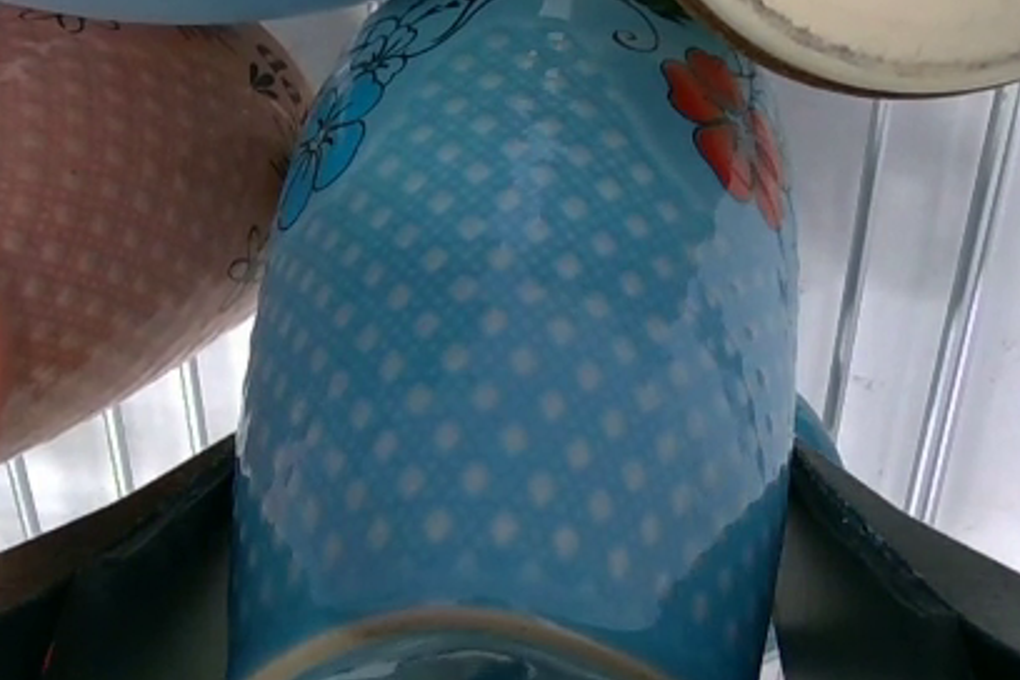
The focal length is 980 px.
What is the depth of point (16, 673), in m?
0.077
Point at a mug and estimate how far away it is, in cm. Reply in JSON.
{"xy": [521, 418], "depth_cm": 9.1}
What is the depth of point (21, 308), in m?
0.120
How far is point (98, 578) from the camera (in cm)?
9.0
